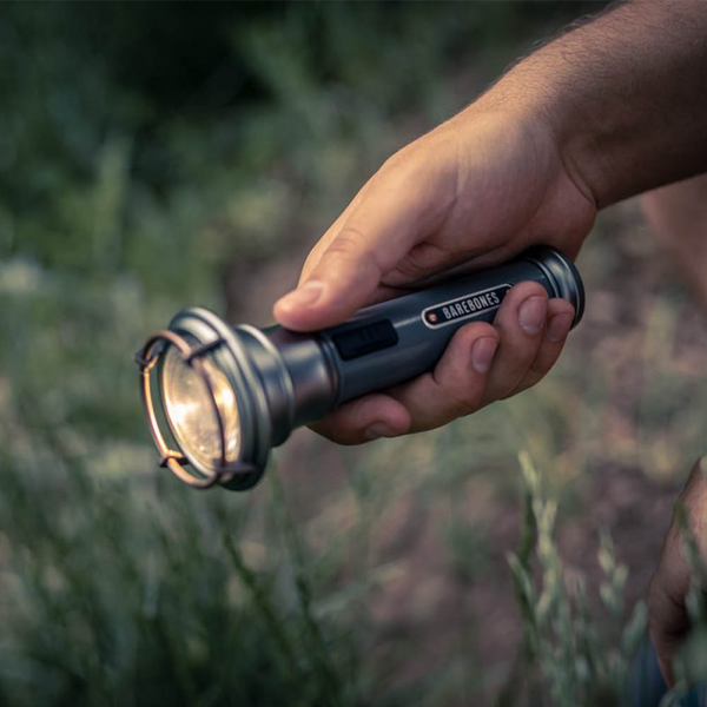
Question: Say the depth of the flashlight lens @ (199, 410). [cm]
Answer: 52 cm.

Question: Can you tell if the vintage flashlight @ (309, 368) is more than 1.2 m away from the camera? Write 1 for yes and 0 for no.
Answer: 0

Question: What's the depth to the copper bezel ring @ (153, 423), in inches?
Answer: 21 in from the camera.

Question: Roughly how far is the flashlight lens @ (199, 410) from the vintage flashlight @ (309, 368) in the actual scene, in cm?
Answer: That's roughly 4 cm.

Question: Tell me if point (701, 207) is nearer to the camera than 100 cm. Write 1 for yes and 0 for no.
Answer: 1

